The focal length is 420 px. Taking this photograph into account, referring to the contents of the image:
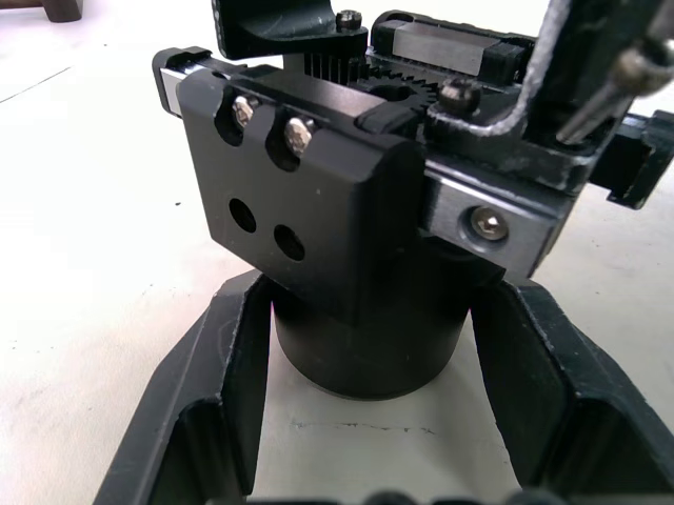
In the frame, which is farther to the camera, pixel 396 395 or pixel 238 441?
pixel 396 395

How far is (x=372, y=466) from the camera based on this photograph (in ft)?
0.281

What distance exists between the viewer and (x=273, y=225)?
0.063m

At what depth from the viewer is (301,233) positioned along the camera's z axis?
0.197 feet

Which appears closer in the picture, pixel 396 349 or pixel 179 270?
pixel 396 349

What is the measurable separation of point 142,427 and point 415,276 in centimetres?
4.6

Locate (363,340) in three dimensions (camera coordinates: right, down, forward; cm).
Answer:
(0.6, 1.7, 7.9)

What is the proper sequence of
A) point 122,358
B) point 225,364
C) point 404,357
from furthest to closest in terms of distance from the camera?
point 122,358 > point 404,357 > point 225,364

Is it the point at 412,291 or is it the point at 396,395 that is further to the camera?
the point at 396,395

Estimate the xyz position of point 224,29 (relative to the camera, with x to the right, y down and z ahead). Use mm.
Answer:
(-20, -41, 75)

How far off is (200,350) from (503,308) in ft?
0.177

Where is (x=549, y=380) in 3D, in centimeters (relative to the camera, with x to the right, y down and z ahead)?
(3.3, 2.0, 6.2)

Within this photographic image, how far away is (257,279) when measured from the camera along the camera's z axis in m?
0.079

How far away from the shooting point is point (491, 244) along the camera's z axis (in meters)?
0.057

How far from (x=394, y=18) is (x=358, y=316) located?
6.0cm

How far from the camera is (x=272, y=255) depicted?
6.7 centimetres

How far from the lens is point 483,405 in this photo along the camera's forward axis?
0.308 ft

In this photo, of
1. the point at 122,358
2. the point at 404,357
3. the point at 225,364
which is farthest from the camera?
the point at 122,358

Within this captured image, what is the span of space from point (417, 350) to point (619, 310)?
0.230ft

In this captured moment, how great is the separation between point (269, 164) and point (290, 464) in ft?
0.208

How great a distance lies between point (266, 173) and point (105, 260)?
93mm

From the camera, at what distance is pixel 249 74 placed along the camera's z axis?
0.224 ft

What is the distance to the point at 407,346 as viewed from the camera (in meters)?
0.081
